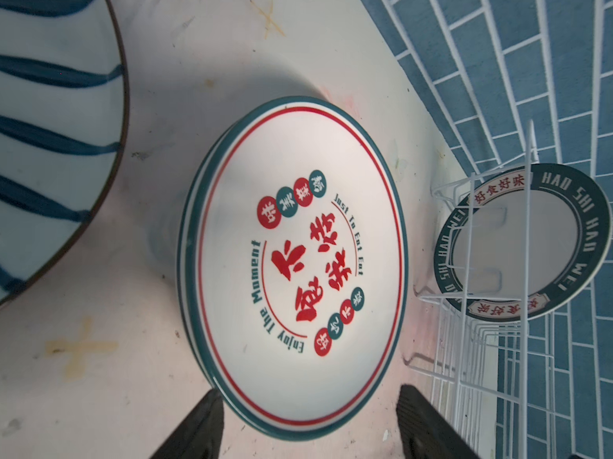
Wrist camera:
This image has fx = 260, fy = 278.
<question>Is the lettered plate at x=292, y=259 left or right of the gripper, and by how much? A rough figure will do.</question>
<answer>1 centimetre left</answer>
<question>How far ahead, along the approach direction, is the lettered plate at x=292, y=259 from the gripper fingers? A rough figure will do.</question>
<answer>about 9 centimetres</answer>
